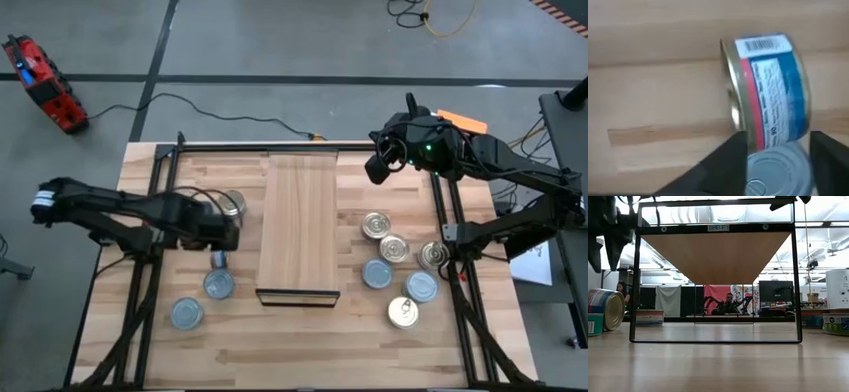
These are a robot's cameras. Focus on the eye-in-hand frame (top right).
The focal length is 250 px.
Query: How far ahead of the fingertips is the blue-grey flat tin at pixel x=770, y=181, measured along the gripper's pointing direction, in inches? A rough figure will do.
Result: 3 inches
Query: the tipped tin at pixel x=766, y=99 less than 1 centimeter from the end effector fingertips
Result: No
